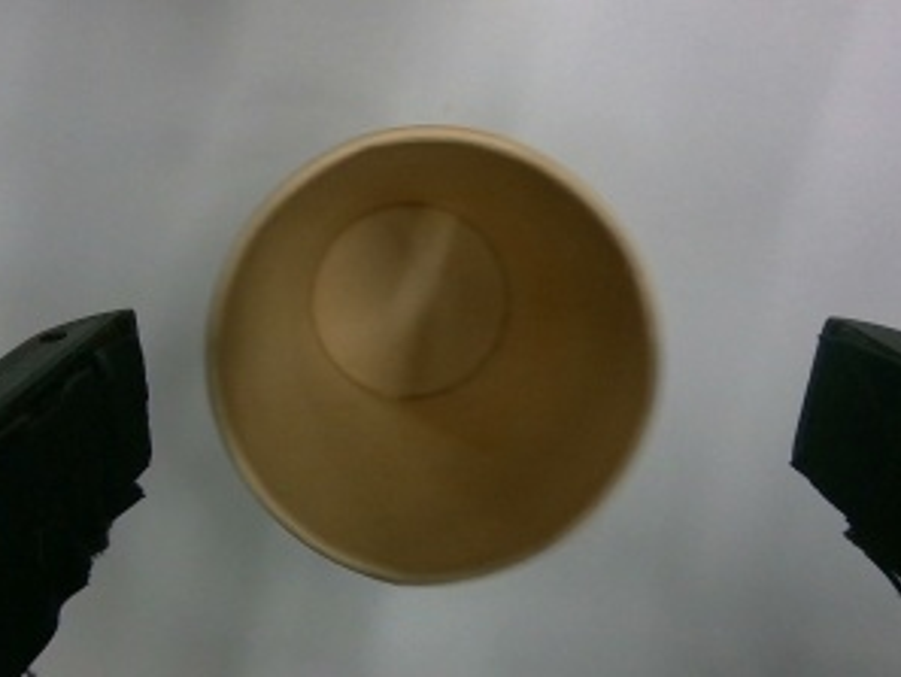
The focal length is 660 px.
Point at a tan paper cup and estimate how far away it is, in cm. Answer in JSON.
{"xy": [435, 326], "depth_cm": 18.3}
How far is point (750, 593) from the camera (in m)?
0.202
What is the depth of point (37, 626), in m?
0.068
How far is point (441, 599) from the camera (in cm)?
19.9
